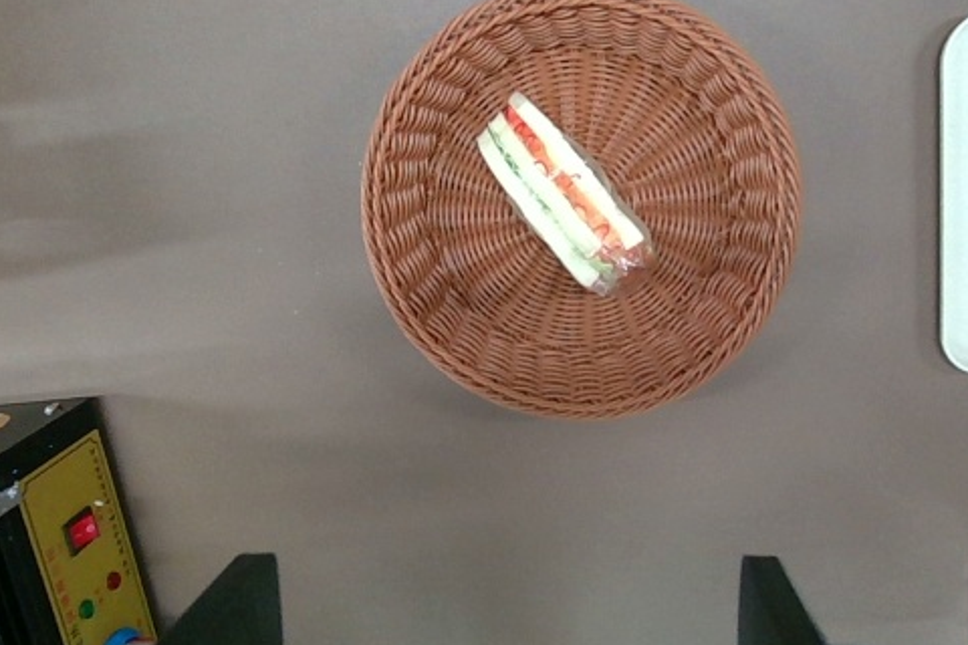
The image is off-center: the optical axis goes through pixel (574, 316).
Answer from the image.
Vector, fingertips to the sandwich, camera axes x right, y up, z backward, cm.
(0.7, 12.7, -31.1)
